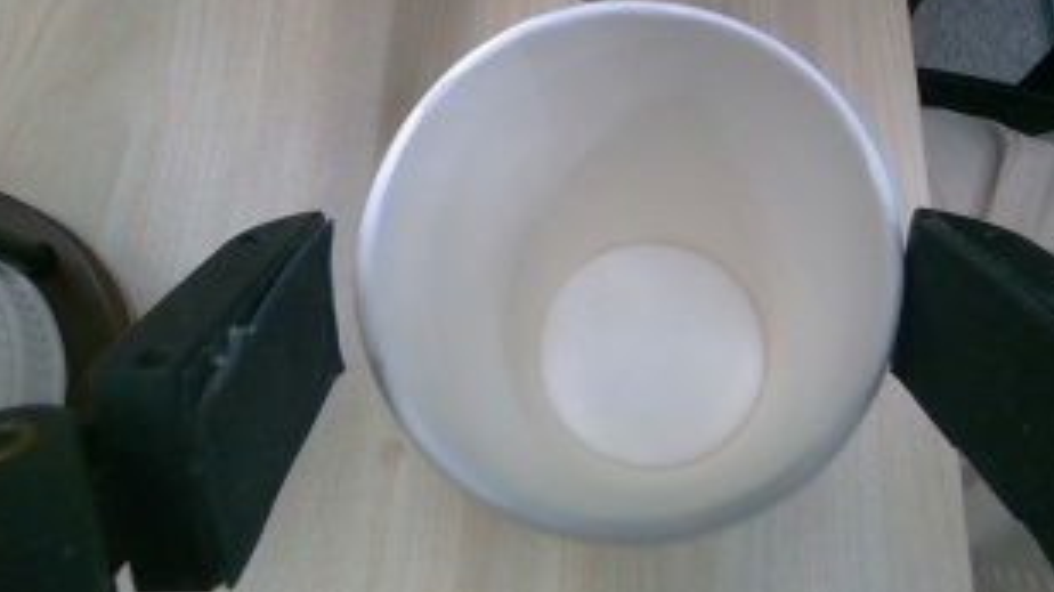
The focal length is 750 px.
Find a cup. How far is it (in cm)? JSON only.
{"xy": [631, 241], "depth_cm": 12.3}
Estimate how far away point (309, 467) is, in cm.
17.6
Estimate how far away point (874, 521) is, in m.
0.19
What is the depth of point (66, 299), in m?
0.17
